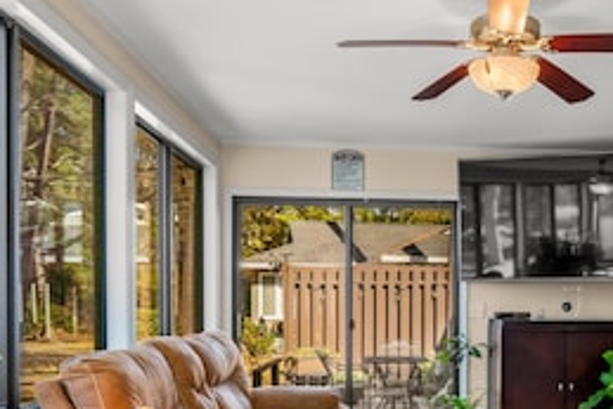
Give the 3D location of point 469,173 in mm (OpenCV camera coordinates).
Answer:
(1229, -230, 5438)

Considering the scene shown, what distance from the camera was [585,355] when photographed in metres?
4.79

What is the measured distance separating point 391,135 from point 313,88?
1.19 m

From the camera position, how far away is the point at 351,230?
590cm

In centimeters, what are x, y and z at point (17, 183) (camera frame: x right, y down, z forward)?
(-106, -5, 314)

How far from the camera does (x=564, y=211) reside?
5194mm

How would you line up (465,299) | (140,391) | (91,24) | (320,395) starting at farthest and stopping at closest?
(465,299) → (320,395) → (91,24) → (140,391)

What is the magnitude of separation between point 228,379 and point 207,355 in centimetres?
36

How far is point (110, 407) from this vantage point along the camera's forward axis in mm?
2802

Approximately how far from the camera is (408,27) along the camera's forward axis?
3.38 meters

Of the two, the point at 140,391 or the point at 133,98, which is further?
the point at 133,98

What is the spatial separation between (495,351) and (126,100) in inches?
114

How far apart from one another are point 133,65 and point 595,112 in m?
2.66

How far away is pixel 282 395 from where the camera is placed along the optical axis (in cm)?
450

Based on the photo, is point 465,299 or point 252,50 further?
point 465,299

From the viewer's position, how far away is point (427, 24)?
3.33 meters

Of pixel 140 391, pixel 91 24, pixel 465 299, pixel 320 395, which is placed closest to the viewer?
pixel 140 391

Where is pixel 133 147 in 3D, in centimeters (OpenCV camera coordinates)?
(-82, -26, 403)

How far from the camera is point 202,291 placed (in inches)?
223

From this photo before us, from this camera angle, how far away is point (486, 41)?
274 cm

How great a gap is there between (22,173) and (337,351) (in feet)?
10.6

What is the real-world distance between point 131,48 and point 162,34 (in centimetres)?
29

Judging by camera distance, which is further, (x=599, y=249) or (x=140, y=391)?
(x=599, y=249)
